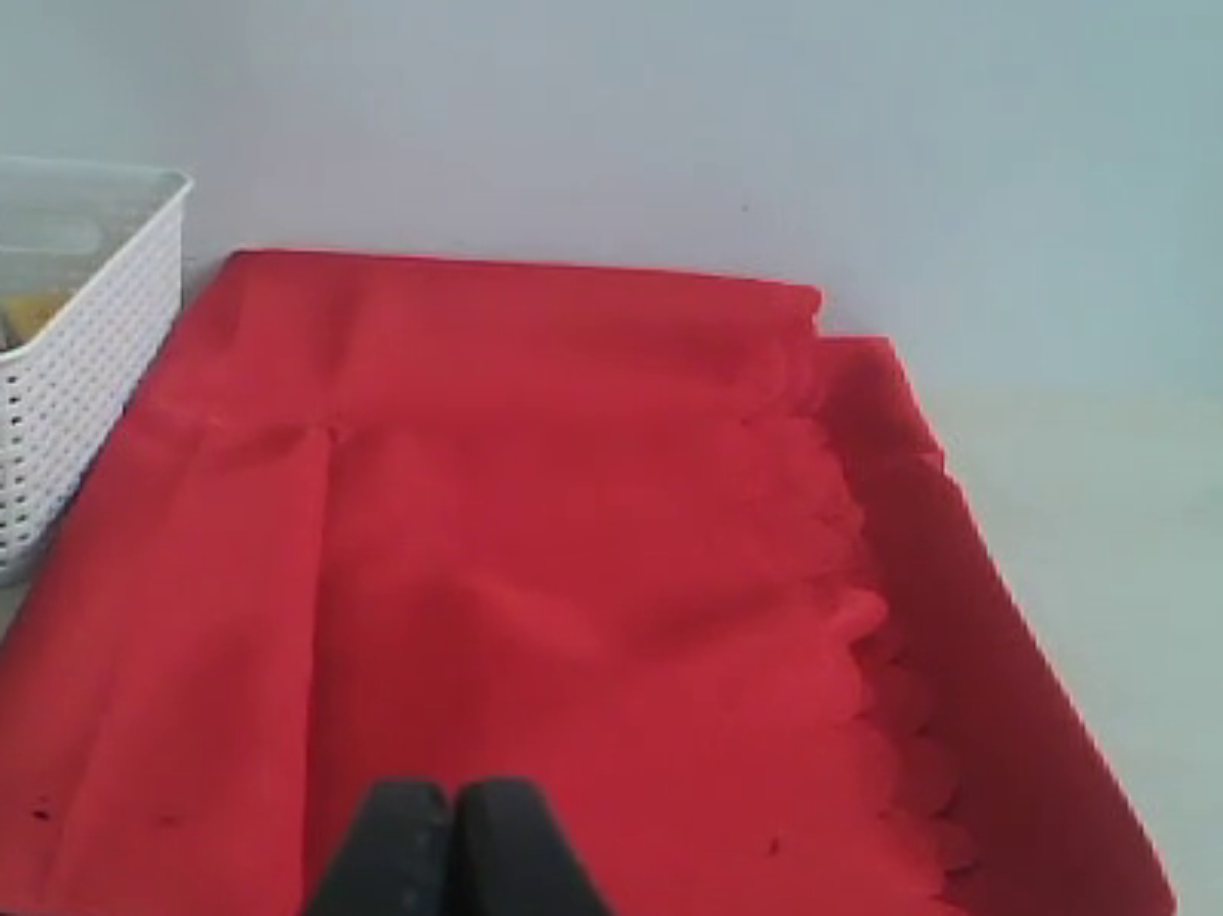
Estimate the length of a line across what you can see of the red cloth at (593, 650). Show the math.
Physical span ≈ 30.8 cm
Edges: (21, 606), (1060, 687)
Apparent span = √((1060 - 21)² + (687 - 606)²) = 1042 px
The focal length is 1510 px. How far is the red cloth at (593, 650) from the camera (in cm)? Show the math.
Depth = focal length · physical span / apparent span = 1510 · 30.8 / 1042 = 44.6 cm
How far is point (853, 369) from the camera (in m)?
0.652
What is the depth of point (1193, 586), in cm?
54.5
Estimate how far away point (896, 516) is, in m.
0.539
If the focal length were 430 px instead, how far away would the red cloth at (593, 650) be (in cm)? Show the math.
Depth = focal length · physical span / apparent span = 430 · 30.8 / 1042 = 12.7 cm
